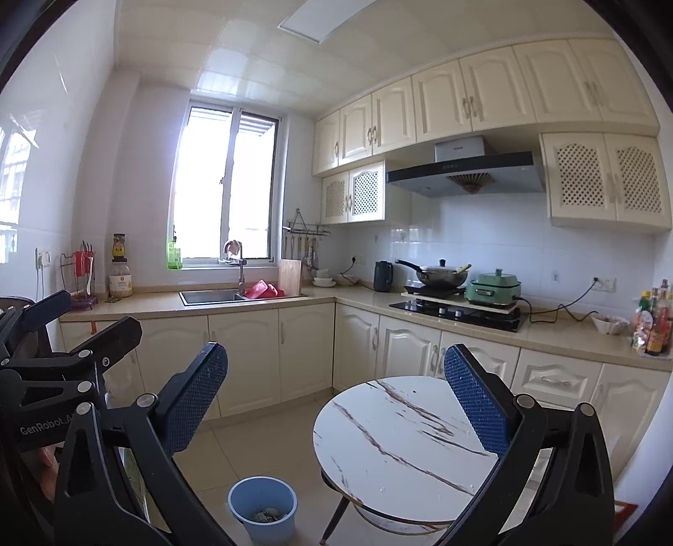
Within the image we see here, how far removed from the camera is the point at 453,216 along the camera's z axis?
1.634 metres

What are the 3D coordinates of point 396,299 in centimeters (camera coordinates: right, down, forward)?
(42.3, 19.5, 171.1)

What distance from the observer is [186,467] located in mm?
876

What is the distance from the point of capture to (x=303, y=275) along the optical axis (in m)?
2.221

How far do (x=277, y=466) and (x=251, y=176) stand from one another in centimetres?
209.4

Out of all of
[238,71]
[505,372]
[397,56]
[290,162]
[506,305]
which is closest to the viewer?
[505,372]

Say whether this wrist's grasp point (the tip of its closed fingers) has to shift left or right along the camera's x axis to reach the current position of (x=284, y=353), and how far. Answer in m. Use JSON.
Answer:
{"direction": "left", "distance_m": 0.308}

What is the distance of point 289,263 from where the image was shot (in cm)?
183.1

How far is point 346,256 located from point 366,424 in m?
2.009

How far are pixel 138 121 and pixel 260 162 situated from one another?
3.712 ft

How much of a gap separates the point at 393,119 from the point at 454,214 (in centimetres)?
77.7

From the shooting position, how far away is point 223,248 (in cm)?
184.8

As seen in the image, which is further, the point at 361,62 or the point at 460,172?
the point at 361,62

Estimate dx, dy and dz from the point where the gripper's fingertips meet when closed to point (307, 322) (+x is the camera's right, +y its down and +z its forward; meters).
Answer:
(-0.172, 0.296, 1.493)

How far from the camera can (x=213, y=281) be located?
1717 mm

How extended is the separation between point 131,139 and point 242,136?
3.189 ft

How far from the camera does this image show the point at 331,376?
1.799 metres

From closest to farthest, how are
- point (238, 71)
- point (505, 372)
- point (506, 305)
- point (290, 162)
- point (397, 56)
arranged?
1. point (505, 372)
2. point (506, 305)
3. point (397, 56)
4. point (238, 71)
5. point (290, 162)

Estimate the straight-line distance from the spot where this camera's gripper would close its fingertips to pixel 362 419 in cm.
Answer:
54.1

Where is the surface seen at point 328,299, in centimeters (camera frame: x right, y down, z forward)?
(-3.9, 19.1, 171.0)

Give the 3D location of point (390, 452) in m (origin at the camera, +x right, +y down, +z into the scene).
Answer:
(0.117, 0.377, 0.430)

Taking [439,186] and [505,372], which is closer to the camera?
[505,372]

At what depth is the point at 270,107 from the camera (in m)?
1.926

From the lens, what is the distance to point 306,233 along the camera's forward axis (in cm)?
220.8

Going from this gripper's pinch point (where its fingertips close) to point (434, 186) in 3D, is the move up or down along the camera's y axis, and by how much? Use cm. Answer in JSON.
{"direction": "up", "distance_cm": 55.2}

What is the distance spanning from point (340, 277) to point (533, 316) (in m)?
1.578
